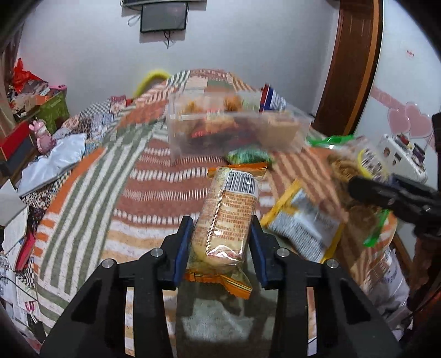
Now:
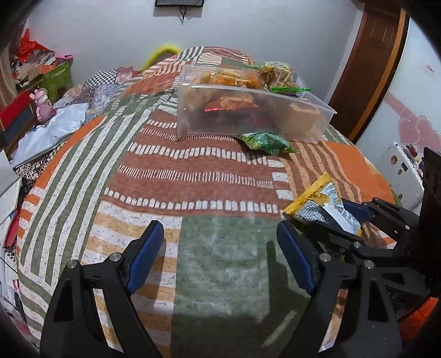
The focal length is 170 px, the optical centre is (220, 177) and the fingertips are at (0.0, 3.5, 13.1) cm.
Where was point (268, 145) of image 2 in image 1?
[249, 160]
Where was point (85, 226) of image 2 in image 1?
[99, 242]
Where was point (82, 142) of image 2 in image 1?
[88, 172]
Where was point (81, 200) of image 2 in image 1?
[94, 221]
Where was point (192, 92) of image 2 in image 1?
[180, 121]
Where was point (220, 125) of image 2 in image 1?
[208, 147]
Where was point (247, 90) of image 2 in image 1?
[229, 113]
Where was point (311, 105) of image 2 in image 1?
[289, 117]
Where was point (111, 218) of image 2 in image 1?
[121, 234]
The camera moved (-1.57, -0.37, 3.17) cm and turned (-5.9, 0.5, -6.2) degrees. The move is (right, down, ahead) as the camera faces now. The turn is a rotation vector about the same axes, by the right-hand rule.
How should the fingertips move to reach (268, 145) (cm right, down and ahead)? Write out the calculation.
Match in image 1: (249, 160)
Lens distortion: too large to triangulate
Estimated depth ~ 20.7 cm
Right of the camera ~ 6.0 cm
Down from the camera ~ -4.1 cm
From the fingertips = (right, down, depth) - fingertips = (6.0, -4.1, 20.7) - (0.0, 3.5, 13.1) = (6.0, -7.6, 7.6) cm
Between the fingers? no
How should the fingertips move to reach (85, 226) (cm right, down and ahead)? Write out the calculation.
Match in image 1: (99, 242)
Lens distortion: too large to triangulate
Estimated depth ~ 11.7 cm
Right of the camera ~ -12.7 cm
Down from the camera ~ 4.6 cm
From the fingertips = (right, down, depth) - fingertips = (-12.7, 4.6, 11.7) - (0.0, 3.5, 13.1) = (-12.7, 1.1, -1.4) cm
Between the fingers? no
